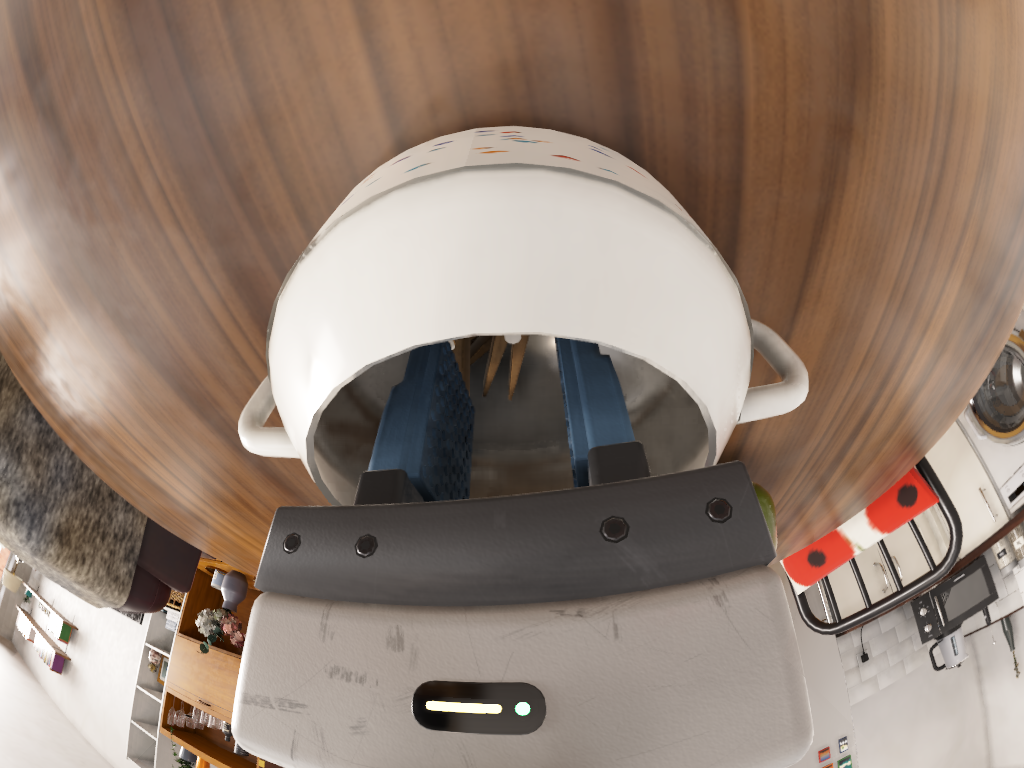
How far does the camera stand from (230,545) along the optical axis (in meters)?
0.39

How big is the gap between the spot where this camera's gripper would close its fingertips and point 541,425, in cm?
6.0

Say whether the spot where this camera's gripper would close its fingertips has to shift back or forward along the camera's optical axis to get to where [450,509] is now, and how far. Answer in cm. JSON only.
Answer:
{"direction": "back", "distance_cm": 6.3}

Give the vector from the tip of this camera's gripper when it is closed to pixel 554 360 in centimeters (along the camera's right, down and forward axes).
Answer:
(2.0, -0.5, 4.9)

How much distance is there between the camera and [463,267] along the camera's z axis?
6.1cm

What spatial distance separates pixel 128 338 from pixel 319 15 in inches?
8.39

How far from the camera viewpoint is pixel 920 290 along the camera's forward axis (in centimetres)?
14.6

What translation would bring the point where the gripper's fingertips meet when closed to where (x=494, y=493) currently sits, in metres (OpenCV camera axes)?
(-0.007, 0.053, 0.039)

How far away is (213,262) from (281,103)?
0.08 metres

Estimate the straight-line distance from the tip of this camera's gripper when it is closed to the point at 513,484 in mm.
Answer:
66

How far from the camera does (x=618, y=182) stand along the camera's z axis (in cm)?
6.7

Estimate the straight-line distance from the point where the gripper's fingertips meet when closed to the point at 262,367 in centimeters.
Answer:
14.3

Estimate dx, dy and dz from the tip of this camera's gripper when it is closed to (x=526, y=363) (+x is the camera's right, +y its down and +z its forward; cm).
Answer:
(0.7, -0.3, 5.1)

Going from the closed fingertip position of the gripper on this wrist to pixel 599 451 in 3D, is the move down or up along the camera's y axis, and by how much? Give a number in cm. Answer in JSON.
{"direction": "down", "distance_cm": 1.9}

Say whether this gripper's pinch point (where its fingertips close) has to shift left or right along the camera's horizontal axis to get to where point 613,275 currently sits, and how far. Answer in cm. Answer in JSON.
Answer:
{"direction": "right", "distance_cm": 1.7}

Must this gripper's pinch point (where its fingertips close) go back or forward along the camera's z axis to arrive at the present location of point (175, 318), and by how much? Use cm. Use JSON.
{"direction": "forward", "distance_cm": 2.8}

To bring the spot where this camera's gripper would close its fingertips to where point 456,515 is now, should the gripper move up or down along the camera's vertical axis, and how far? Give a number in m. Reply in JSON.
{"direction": "down", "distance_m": 0.029}

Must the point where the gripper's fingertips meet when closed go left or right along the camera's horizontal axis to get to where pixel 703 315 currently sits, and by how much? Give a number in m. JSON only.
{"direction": "right", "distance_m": 0.037}

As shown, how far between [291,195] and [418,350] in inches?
3.31

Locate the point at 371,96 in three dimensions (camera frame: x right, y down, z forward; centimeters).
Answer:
(-4.6, -9.4, 10.3)
